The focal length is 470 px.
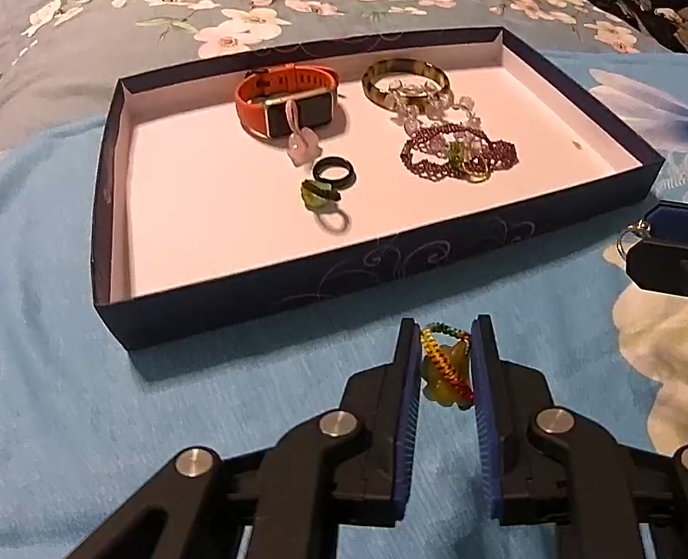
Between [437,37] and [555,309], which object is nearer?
[555,309]

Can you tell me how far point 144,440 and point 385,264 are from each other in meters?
0.123

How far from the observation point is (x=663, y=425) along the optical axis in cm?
15.7

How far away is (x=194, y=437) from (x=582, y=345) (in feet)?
0.533

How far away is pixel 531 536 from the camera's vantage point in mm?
138

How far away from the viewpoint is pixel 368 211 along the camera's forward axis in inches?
9.33

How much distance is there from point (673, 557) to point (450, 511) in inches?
3.97

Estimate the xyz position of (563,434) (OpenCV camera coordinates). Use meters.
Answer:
(0.037, 0.029, 0.074)

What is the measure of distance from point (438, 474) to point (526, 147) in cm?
20.9

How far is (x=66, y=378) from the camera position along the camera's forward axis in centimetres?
17.6

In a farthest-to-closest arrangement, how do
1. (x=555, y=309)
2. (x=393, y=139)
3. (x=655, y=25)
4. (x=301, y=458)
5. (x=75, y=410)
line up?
(x=655, y=25)
(x=393, y=139)
(x=555, y=309)
(x=75, y=410)
(x=301, y=458)

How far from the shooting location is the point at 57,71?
0.441 metres

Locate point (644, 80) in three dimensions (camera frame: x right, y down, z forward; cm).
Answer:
(27.8, -18.3, 34.8)

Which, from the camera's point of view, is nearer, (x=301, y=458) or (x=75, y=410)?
(x=301, y=458)

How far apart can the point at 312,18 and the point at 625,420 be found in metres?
0.581

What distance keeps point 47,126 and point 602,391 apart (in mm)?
503

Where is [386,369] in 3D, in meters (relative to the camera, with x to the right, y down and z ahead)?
(0.009, 0.020, 0.104)

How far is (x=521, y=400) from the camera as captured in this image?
0.090m

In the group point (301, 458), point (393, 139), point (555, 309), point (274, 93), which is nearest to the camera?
point (301, 458)

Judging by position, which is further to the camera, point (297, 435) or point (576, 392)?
point (576, 392)

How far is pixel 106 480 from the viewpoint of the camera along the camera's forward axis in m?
0.151

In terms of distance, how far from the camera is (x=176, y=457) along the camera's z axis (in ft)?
0.258

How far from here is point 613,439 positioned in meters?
0.069
